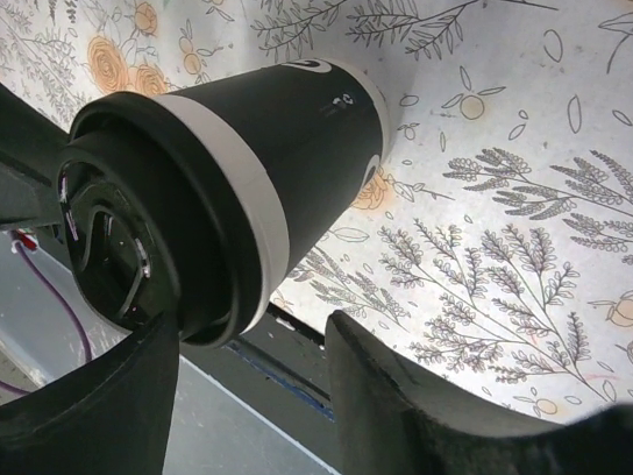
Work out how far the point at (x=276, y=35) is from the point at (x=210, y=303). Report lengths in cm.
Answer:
Taking depth into account, the point at (x=276, y=35) and the point at (x=210, y=303) are 14.6 cm apart.
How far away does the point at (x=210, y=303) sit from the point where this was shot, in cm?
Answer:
Along the camera's viewing axis, the point at (x=210, y=303) is 14.4 cm out.
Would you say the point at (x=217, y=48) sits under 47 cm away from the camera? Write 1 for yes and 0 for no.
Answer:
1
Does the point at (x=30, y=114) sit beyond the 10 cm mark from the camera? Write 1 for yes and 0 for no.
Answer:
1
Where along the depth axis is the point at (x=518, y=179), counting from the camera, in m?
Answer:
From the viewpoint of this photo, the point at (x=518, y=179) is 0.208 m away.
